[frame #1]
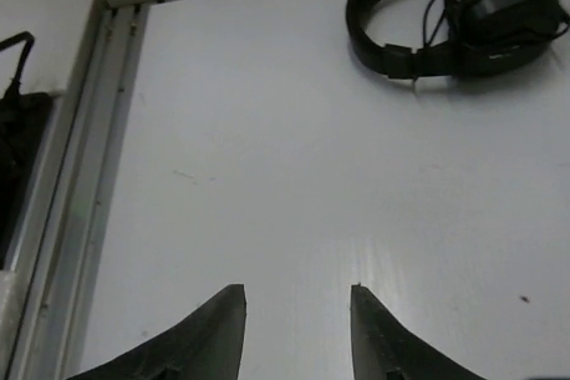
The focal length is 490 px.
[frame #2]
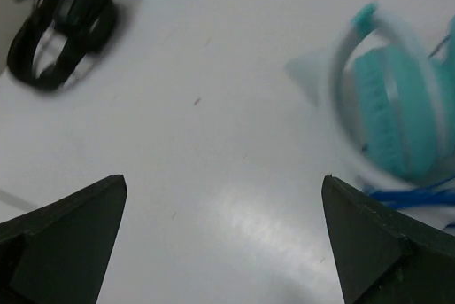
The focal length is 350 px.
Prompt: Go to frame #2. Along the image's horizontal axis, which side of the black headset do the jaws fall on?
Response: right

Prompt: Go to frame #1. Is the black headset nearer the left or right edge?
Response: right

